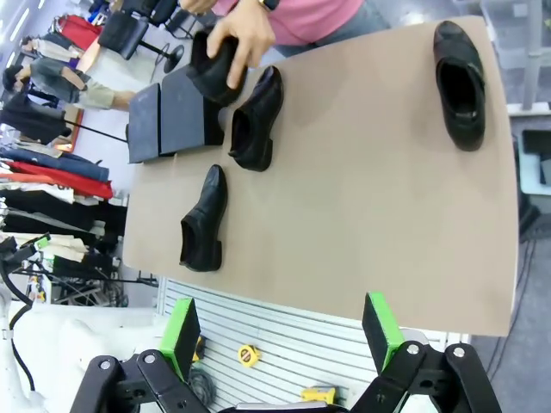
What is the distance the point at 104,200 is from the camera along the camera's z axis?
75.80 inches

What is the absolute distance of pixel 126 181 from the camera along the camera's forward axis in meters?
3.310

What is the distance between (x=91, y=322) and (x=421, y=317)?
6.682 feet

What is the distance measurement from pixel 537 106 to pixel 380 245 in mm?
1217

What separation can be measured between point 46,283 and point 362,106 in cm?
298.4

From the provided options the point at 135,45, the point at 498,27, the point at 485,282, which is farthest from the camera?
the point at 135,45

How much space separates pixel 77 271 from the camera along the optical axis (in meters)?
2.528

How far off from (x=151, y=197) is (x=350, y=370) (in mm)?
825

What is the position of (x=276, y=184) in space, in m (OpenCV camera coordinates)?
(0.001, -0.065, 0.695)

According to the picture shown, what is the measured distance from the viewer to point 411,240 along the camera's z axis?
19.52 inches

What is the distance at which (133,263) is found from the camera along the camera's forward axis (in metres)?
1.037

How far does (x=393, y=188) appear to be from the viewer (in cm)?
53.2

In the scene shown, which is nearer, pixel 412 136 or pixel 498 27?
pixel 412 136

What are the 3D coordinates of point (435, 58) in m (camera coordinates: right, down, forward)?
(0.280, -0.274, 0.456)

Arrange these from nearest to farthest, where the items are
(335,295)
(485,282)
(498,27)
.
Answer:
1. (485,282)
2. (335,295)
3. (498,27)

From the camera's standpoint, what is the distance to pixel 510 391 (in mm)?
892

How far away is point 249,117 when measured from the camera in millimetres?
650

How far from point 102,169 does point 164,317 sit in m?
1.220

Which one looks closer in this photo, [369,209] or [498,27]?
[369,209]

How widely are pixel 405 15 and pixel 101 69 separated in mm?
3261

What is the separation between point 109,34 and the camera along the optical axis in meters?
2.612

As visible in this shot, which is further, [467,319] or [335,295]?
[335,295]

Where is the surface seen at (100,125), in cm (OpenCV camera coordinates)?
(-295.4, -148.8, 455.9)
